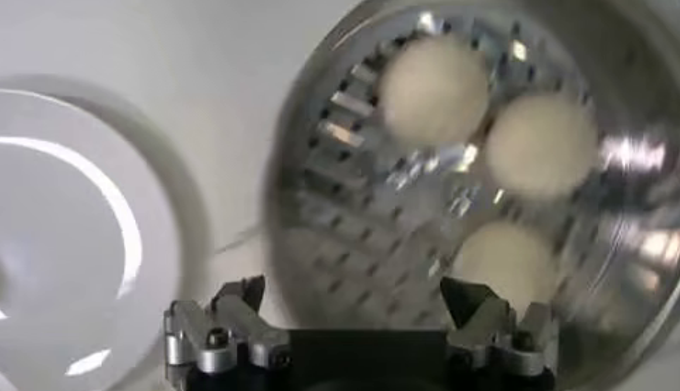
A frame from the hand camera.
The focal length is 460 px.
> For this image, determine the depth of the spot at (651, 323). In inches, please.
Approx. 12.6 in.
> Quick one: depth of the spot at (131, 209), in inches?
Approx. 18.2 in.
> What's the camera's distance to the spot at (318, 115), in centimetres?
Approx. 33.3 cm.
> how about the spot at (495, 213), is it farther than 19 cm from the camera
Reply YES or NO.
YES.
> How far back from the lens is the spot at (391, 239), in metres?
Approx. 0.359 m.
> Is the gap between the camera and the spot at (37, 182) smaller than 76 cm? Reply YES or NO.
YES.
